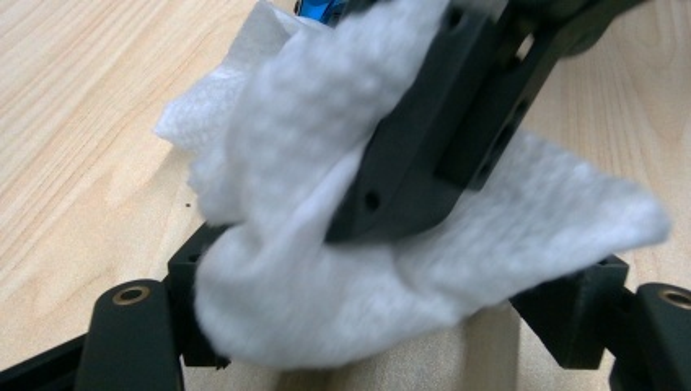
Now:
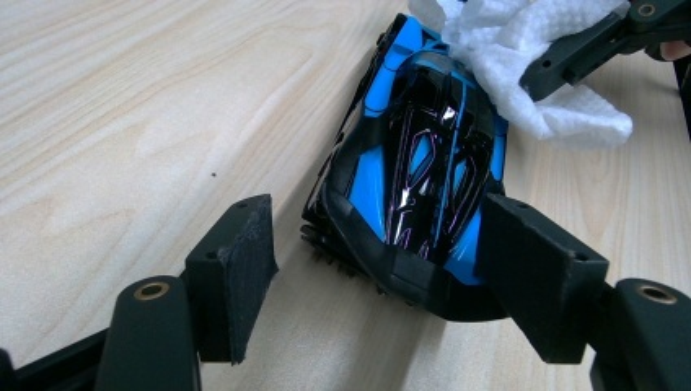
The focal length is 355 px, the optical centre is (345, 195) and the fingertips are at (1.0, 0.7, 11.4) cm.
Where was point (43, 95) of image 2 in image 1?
[12, 174]
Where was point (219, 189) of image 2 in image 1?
[196, 219]
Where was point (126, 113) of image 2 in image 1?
[92, 166]
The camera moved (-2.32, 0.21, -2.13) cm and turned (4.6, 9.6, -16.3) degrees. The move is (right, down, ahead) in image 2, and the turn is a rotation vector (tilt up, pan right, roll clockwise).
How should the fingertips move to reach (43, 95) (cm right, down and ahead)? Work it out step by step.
In image 1: (12, 174)
Lens distortion: small
Corrected for the turn = (12, 174) rotated by (-4.6, -9.6, 16.3) degrees = (-95, 82)
Parallax in x = -95 - 43 = -138 px
Pixels from centre = -95 - 345 = -440 px
Depth = (focal length · move right - pixels from centre · move ahead) / parallax = (355 · (-2.32) - (-440) · (-2.13)) / (-138) = (-823.6 - 937.2) / (-138) = -1760.8 / (-138) = 12.8 cm
Right of the camera = (x - centre x) · depth / focal length = (43 - 345) · 12.8 / 355 = -10.9 cm
Down from the camera = (y - centre y) · depth / focal length = (95 - 195) · 12.8 / 355 = -3.6 cm
From the fingertips = (right, down, depth) - fingertips = (-10.9, -3.6, 12.8) - (1.0, 0.7, 11.4) = (-11.9, -4.3, 1.4) cm
Between the fingers? no
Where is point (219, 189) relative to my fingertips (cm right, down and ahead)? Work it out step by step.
In image 1: (196, 219)
Lens distortion: small
Corrected for the turn = (196, 219) rotated by (-4.6, -9.6, 16.3) degrees = (115, 195)
Parallax in x = 115 - 219 = -104 px
Pixels from centre = 115 - 345 = -230 px
Depth = (focal length · move right - pixels from centre · move ahead) / parallax = (355 · (-2.32) - (-230) · (-2.13)) / (-104) = (-823.6 - 489.9) / (-104) = -1313.5 / (-104) = 12.6 cm
Right of the camera = (x - centre x) · depth / focal length = (219 - 345) · 12.6 / 355 = -4.5 cm
Down from the camera = (y - centre y) · depth / focal length = (189 - 195) · 12.6 / 355 = -0.2 cm
From the fingertips = (right, down, depth) - fingertips = (-4.5, -0.2, 12.6) - (1.0, 0.7, 11.4) = (-5.5, -0.9, 1.2) cm
Between the fingers? no
